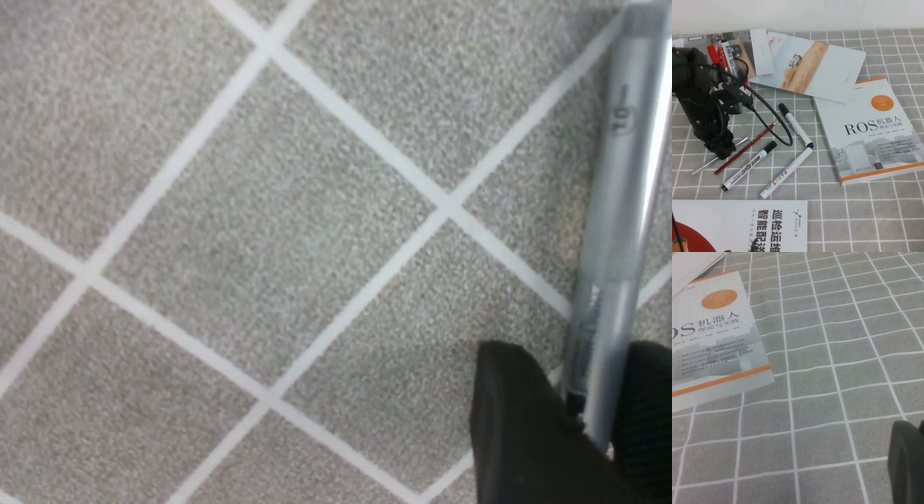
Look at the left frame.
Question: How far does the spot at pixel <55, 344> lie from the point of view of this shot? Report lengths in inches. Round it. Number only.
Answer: 5

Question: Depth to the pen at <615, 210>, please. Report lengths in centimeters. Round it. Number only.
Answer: 11

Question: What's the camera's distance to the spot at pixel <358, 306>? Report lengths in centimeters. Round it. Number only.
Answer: 12

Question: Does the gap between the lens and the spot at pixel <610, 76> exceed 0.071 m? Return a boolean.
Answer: True

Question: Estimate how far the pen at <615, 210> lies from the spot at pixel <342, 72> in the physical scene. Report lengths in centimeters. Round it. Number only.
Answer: 5

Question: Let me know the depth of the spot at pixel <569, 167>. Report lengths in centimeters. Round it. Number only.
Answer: 12

